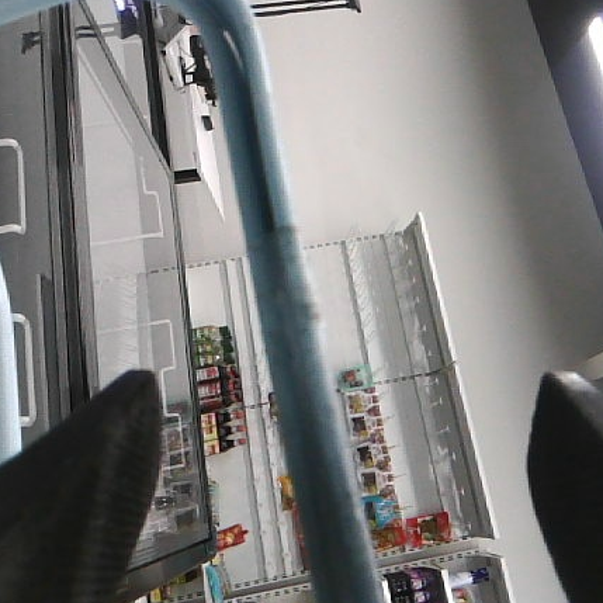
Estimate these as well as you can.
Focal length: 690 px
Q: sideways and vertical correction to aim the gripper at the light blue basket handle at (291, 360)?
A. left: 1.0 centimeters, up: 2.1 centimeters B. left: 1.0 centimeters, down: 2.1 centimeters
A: A
